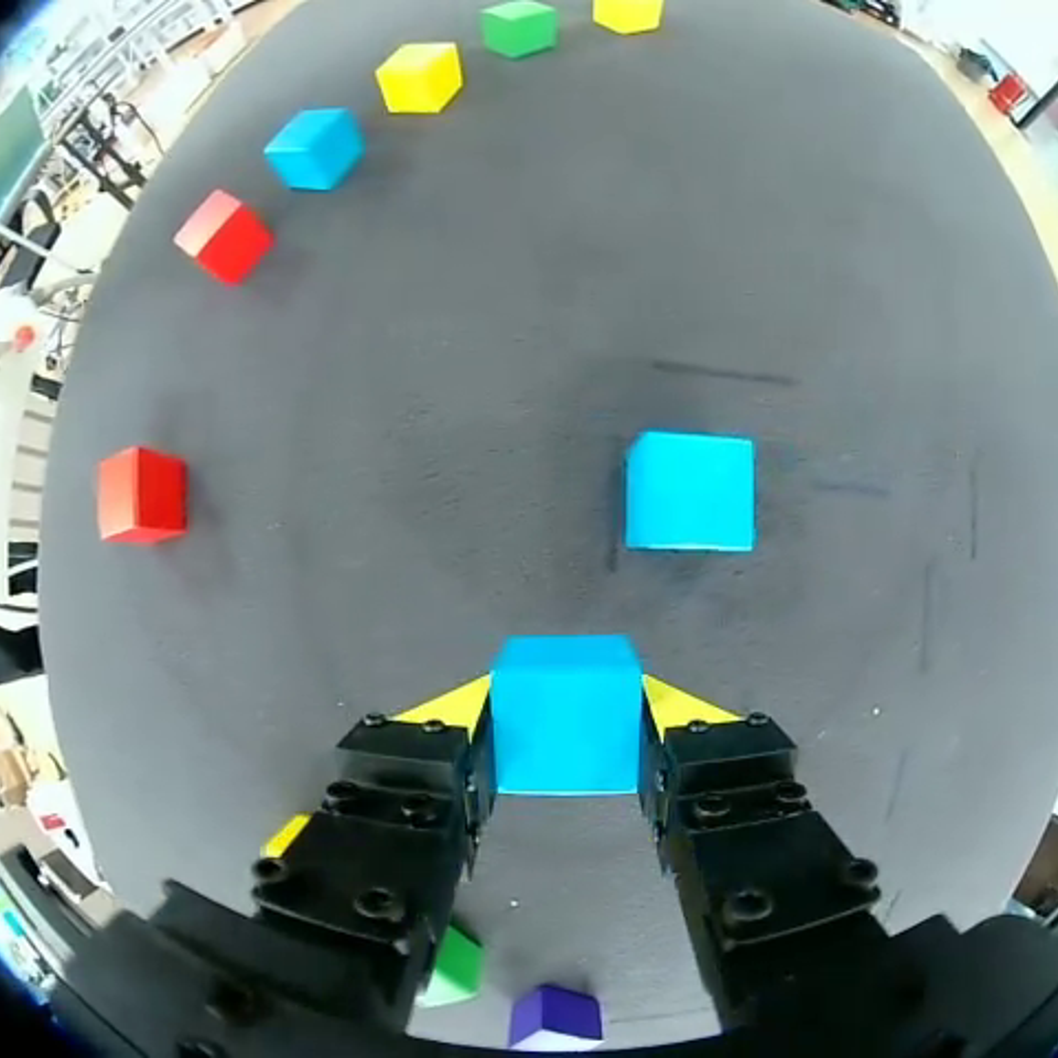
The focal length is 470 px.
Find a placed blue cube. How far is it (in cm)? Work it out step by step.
Pixel: (688, 490)
Edges: (691, 433), (691, 549)
Span in the image = 549 - 433 = 116 px
Physical span ≈ 3.0 cm
Distance from the camera = focal length * physical span / span in the image = 470 * 3.0 / 116 = 12.2 cm
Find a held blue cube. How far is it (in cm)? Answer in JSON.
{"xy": [565, 739], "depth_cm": 8.3}
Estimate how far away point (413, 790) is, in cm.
6.3
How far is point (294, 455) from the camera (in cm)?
14.0
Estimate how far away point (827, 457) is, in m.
0.149
